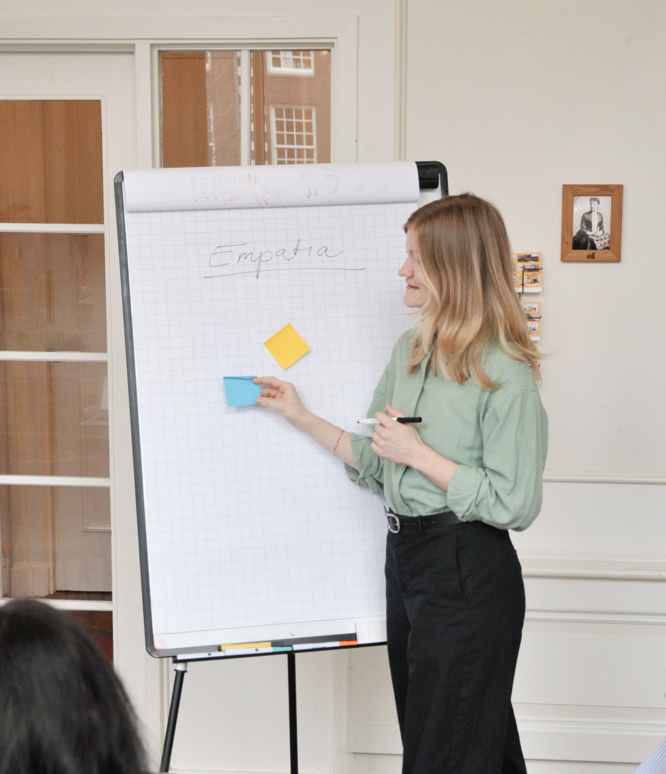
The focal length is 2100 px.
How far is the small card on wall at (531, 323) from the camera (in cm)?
514.8
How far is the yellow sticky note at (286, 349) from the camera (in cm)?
466.9
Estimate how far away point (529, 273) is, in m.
5.140
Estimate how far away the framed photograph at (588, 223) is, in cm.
512.7
